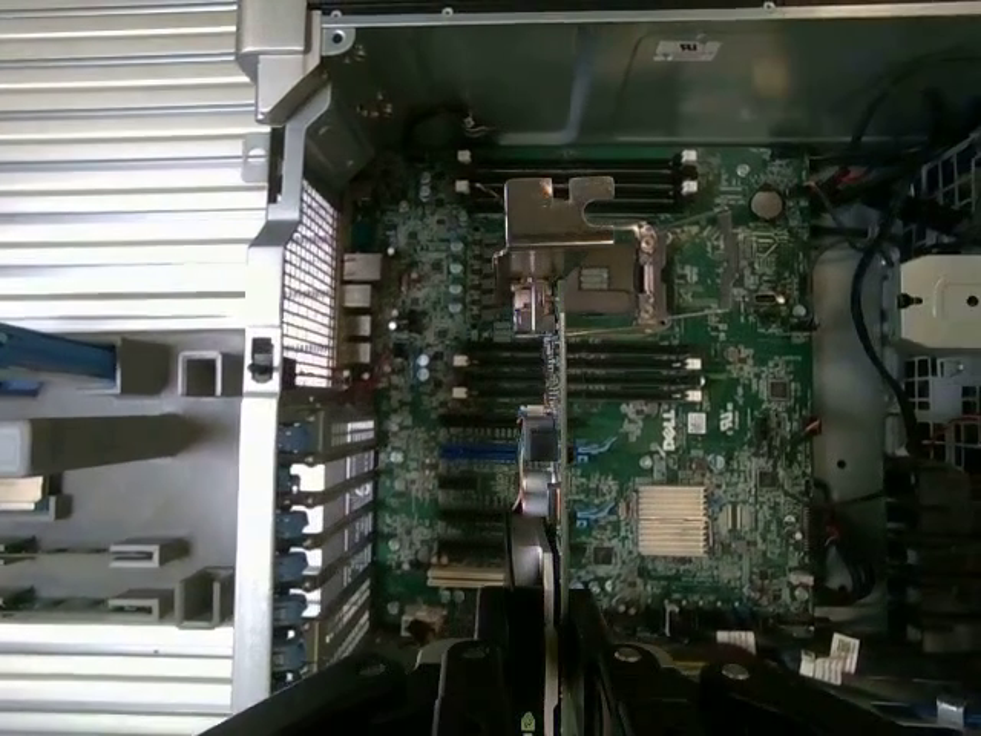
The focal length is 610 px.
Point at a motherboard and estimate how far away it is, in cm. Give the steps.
Position in the image: (693, 425)
Opposite edges: (372, 396), (810, 375)
Span in the image = √((810 - 372)² + (396 - 375)²) = 439 px
Actual span ≈ 29.0 cm
Depth = focal length · actual span / span in the image = 610 · 29.0 / 439 = 40.3 cm
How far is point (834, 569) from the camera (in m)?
0.39
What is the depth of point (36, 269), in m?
0.45
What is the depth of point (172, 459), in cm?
43.2
